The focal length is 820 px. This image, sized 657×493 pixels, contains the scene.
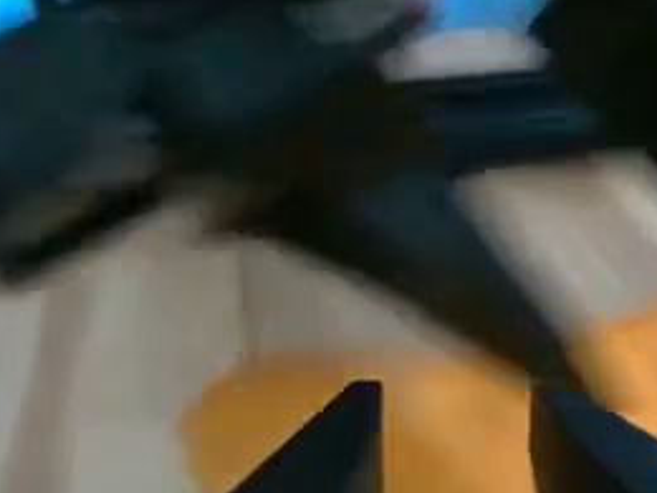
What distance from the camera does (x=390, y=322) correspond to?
11.25 inches

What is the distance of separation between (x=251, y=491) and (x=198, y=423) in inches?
7.18

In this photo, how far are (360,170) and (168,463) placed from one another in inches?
5.89

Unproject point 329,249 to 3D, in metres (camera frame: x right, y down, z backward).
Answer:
(0.000, 0.001, -0.147)

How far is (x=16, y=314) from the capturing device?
0.301 m

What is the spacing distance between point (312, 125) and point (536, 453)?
52 mm

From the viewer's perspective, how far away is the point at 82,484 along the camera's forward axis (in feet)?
0.770

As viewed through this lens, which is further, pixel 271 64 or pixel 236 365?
pixel 236 365

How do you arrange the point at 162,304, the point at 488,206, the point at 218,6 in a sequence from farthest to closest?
the point at 488,206, the point at 162,304, the point at 218,6

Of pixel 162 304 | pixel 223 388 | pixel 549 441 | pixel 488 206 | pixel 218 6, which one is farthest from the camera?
pixel 488 206

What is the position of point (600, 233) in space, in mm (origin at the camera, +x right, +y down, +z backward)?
(111, -5, -328)

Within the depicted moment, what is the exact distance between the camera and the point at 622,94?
0.521ft

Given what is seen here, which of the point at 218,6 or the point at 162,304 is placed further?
the point at 162,304

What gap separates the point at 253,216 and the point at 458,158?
0.780ft

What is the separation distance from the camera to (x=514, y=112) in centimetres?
37.6

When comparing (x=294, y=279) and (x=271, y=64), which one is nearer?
(x=271, y=64)

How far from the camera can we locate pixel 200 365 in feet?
0.899

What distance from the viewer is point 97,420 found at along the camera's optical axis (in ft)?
0.838

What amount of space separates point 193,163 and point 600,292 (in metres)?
0.221

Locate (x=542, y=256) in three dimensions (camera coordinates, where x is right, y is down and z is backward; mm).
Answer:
(83, 4, -315)

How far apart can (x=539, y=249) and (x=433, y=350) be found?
7.6 cm

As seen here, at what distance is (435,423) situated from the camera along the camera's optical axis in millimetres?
241

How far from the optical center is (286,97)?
0.110 meters
